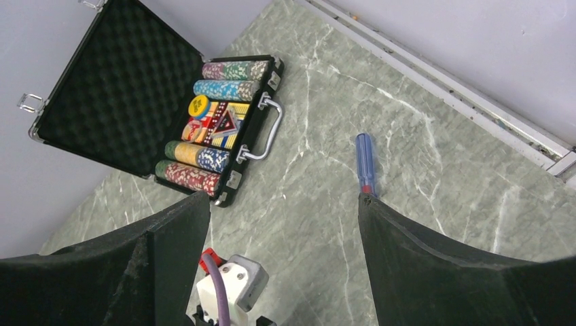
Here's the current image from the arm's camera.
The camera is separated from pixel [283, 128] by 52.2 centimetres.
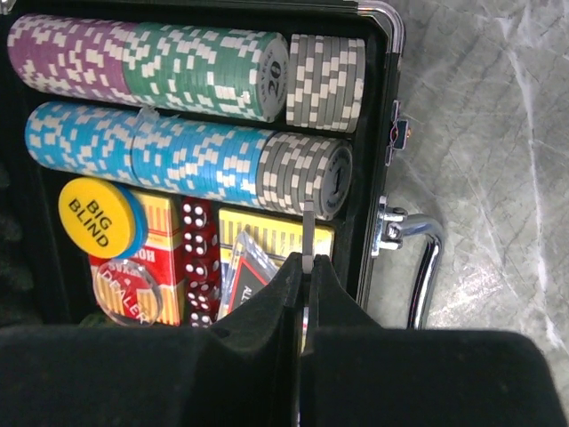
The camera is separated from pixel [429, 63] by 17.8 centimetres.
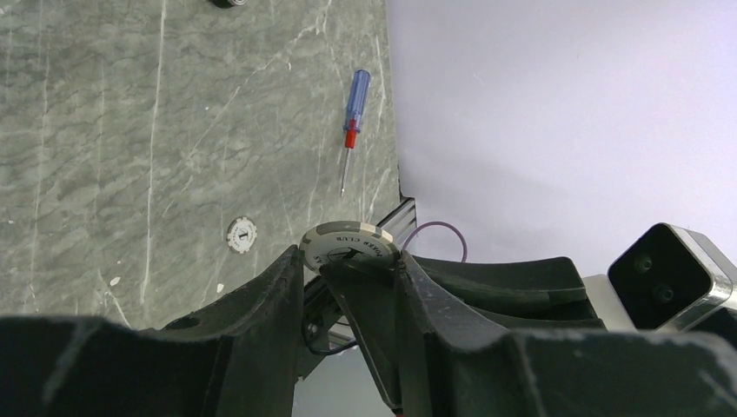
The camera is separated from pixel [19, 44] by 23.6 centimetres.
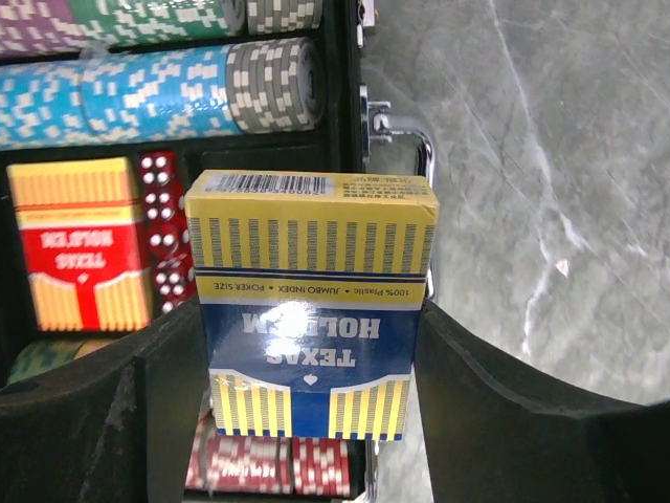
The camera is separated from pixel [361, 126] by 20.0 centimetres.
